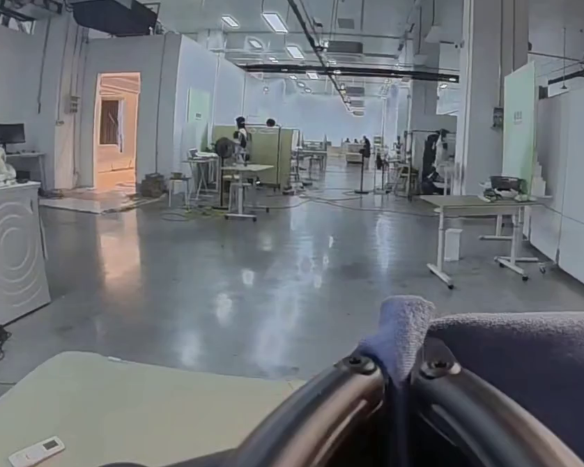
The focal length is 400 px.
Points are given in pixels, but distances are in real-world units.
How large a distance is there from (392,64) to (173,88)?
4.129 m

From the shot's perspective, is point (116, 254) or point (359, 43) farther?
point (359, 43)

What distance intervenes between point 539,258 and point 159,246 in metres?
4.157

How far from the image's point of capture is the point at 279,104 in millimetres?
7103

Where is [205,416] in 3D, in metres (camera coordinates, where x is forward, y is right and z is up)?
(0.998, -0.251, -0.481)

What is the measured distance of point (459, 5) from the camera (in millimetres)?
5745

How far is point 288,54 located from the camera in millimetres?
7099

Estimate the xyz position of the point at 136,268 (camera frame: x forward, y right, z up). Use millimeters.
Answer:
(3719, -1503, -365)

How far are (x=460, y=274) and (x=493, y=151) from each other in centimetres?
289.7

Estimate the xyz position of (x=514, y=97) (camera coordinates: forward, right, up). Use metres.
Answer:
(3.776, 2.480, 1.534)

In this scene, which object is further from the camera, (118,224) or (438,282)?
(118,224)

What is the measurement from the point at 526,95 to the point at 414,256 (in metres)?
2.123

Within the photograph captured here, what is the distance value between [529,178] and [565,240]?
0.744 m

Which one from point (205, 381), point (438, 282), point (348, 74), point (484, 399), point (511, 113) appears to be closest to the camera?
point (484, 399)

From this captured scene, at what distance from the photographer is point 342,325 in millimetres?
2647

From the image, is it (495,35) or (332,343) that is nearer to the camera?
(332,343)

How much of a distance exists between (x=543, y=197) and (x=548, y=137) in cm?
71.4

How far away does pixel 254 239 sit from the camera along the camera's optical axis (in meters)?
4.809

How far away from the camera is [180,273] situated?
3.671m

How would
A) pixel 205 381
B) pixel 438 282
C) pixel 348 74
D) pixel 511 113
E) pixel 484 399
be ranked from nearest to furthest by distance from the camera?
pixel 484 399 → pixel 205 381 → pixel 438 282 → pixel 511 113 → pixel 348 74

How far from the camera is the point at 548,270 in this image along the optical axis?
3.240 meters

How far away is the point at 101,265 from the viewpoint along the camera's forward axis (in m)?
3.724

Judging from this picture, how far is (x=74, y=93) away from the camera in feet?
21.551
